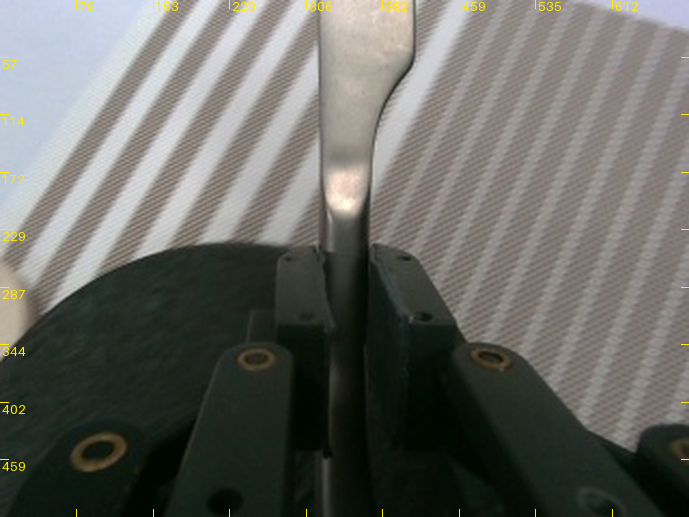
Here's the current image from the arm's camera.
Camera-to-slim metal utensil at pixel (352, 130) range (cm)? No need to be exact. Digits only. 10
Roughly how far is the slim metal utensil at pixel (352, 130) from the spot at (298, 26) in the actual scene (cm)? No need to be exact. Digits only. 15
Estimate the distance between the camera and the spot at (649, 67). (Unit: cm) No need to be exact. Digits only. 20
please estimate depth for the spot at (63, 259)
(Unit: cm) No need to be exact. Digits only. 19
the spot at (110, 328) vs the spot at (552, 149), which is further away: spot at (552, 149)
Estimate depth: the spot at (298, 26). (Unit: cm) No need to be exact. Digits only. 22
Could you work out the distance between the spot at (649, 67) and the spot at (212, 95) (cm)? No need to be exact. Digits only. 19
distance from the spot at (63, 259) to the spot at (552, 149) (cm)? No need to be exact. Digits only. 21
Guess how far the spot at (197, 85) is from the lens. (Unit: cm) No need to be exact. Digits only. 21
